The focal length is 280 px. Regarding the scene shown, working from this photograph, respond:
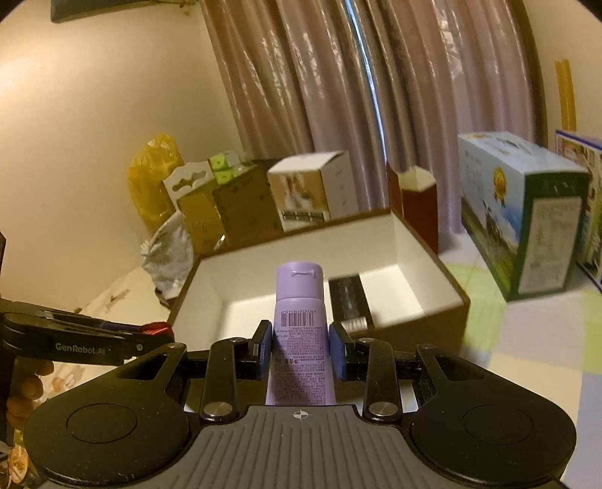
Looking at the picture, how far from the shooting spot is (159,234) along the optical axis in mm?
1071

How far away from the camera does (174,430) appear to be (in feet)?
0.15

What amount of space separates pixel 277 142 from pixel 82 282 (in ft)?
4.90

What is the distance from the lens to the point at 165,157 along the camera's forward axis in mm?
1349

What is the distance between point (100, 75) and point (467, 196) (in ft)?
6.00

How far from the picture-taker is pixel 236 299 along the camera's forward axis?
509 millimetres

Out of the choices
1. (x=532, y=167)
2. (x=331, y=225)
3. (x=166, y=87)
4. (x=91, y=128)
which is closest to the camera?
(x=532, y=167)

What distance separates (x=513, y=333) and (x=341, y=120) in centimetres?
136.4

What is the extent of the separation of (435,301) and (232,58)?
1.93 meters

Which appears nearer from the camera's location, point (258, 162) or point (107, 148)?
point (107, 148)

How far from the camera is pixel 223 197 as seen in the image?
45.19 inches

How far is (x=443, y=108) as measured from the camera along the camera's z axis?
99.9cm

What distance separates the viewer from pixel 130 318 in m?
1.08

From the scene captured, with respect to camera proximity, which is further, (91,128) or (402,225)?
(91,128)

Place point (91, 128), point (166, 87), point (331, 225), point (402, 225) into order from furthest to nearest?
point (166, 87) → point (91, 128) → point (331, 225) → point (402, 225)

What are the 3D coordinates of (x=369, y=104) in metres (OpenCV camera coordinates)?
(0.329, -0.746, 1.168)

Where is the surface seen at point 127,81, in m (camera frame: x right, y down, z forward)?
(-1.026, -1.064, 1.182)

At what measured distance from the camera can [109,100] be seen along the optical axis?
113.6cm

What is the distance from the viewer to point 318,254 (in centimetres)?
46.8

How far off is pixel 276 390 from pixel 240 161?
142.6cm

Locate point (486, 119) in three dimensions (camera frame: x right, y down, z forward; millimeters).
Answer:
(798, -607, 903)

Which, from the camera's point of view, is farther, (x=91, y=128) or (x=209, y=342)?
(x=91, y=128)

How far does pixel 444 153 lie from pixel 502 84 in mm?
463
